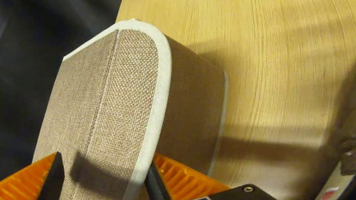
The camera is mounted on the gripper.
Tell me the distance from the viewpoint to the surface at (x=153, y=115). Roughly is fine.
Approx. 5 inches
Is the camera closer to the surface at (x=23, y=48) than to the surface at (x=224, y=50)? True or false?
False
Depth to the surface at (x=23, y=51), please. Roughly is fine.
Approx. 24 inches
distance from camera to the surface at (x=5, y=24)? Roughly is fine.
Approx. 22 inches
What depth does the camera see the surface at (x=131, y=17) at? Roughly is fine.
Approx. 21 inches
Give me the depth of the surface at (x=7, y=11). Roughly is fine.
Approx. 21 inches
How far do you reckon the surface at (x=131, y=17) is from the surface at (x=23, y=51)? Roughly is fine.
Approx. 19 inches
